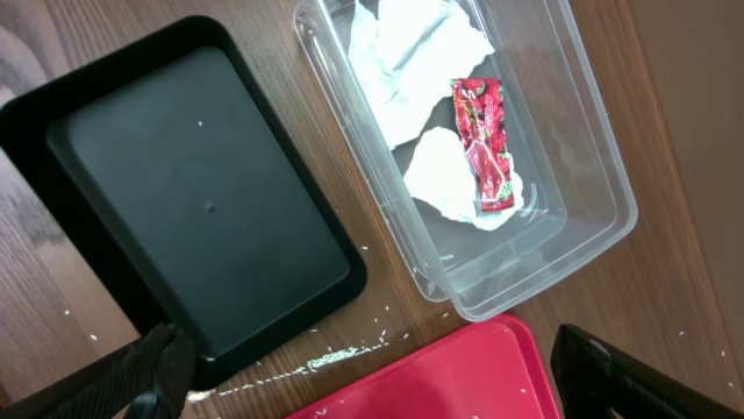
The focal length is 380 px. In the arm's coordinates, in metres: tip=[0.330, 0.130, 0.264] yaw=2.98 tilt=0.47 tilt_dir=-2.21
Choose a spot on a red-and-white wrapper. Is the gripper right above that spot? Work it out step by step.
Red-and-white wrapper: pixel (483, 147)
Where the gripper would land: (306, 232)
Offset right in the picture: about 0.171 m
Offset up in the picture: about 0.085 m
Picture right, in the arm's axes = (cos(yaw), sin(yaw)) = (cos(2.98), sin(2.98)) = (-0.987, 0.161)
Picture up, in the arm's axes = (-sin(yaw), cos(yaw)) = (-0.161, -0.987)
Move = offset right * picture right + offset up * picture up = 0.171 * (-0.987, 0.161) + 0.085 * (-0.161, -0.987) = (-0.182, -0.056) m
New position = tip + move = (0.330, 0.130) + (-0.182, -0.056) = (0.148, 0.074) m
Length of the move = sqrt((-0.182)^2 + (-0.056)^2) = 0.190 m
Lined up (within 0.02 m)? 0.190 >= 0.02, so no
